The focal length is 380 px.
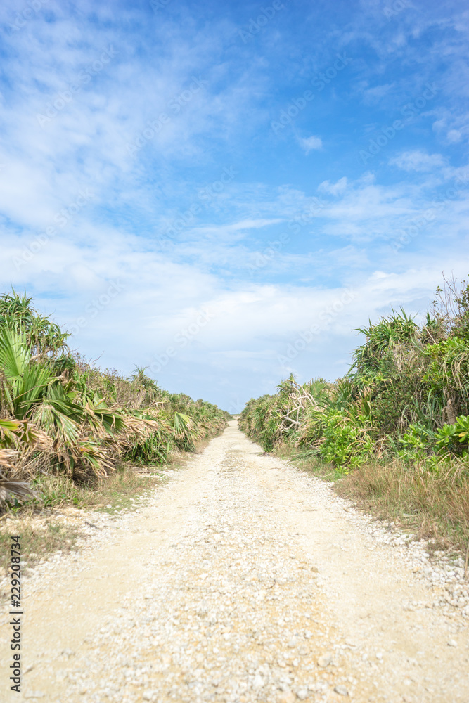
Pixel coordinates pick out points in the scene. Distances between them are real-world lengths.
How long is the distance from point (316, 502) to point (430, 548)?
2976mm

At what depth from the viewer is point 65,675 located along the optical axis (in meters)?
2.48

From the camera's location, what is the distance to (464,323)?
7793 millimetres

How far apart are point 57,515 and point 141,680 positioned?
3906 mm

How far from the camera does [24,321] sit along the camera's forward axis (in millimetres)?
8281

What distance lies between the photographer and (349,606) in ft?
10.8

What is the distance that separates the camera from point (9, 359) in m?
6.72

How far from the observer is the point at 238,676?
243cm

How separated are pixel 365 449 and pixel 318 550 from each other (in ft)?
14.8

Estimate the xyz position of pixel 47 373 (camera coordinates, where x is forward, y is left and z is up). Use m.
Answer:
(6.96, 3.47, -0.41)

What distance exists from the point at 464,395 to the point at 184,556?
5743 millimetres

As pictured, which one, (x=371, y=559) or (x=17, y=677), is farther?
(x=371, y=559)

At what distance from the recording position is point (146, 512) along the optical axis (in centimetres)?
675

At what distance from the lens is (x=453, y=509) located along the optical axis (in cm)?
440

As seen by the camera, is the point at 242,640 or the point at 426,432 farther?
the point at 426,432

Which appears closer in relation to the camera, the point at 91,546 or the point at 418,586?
the point at 418,586

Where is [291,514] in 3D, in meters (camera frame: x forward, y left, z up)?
(6.21, -0.94, -2.71)

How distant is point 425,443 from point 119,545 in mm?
5602

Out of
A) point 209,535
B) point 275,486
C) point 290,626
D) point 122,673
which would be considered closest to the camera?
point 122,673

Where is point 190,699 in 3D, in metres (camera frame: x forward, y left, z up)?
(2.27, 0.26, -2.10)

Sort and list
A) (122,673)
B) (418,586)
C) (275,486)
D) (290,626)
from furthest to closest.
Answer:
(275,486), (418,586), (290,626), (122,673)

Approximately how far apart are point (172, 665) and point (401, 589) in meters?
2.22

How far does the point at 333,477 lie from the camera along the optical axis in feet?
28.7
